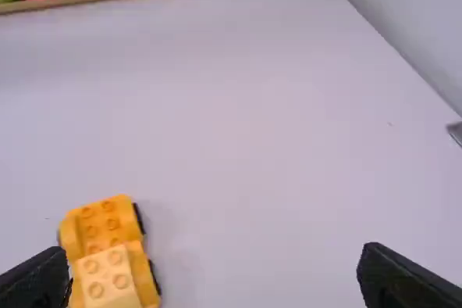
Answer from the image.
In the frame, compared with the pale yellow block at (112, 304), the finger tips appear higher.
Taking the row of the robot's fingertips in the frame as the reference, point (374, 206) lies above it.
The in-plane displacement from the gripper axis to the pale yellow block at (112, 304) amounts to 7 centimeters left and 10 centimeters down.
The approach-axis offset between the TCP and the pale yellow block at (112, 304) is 6 centimeters.
